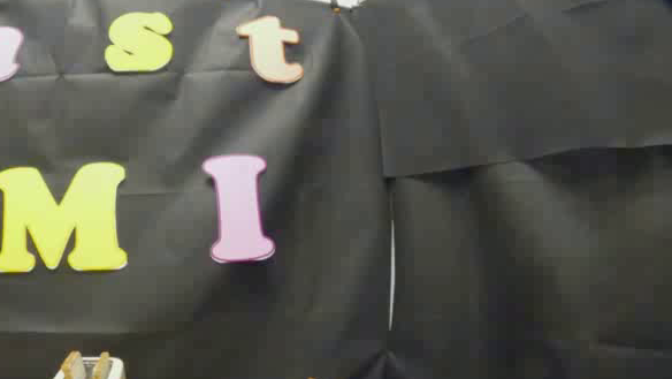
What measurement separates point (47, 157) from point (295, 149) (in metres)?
0.677

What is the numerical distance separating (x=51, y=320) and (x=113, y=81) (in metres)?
0.771

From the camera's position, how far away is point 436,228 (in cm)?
98.8

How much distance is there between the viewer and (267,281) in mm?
921

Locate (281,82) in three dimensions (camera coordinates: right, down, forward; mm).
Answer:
(-145, -376, 1094)

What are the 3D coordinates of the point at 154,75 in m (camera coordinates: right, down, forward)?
(-0.485, -0.395, 0.928)

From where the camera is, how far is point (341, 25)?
126.1cm

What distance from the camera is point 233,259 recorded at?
2.917 ft

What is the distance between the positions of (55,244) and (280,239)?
1.947ft

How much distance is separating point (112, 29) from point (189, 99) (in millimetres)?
385

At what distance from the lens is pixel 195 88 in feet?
3.188

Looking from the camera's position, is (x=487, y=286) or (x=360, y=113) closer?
(x=487, y=286)

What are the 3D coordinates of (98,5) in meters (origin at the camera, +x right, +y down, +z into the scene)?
(-0.679, -0.743, 0.894)

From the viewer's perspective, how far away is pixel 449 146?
97.5 cm

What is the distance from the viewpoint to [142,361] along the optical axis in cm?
71.7

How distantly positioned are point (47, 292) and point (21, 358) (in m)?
0.222

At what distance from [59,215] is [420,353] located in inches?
42.12

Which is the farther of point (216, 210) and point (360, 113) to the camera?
point (360, 113)

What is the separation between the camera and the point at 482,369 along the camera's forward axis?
0.781 metres

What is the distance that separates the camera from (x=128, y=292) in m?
0.750
